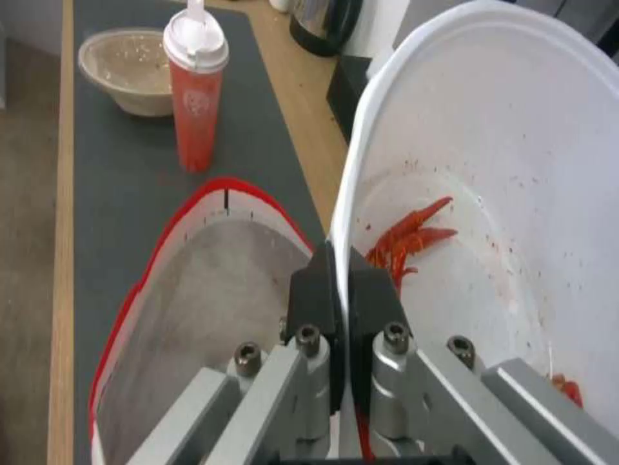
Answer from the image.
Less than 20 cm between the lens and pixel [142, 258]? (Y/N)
N
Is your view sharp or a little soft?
It is a little soft, without much fine detail.
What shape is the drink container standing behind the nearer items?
It is a tall, roughly cylindrical cup that narrows towards the bottom.
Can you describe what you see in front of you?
My gripper is closed on the rim of a large white container with some red pieces that look like crayfish parts inside. To the left is another open container with a red rim, sitting on a dark grey mat over a wooden surface. Further back are a beige bowl and a red cup with a white lid.
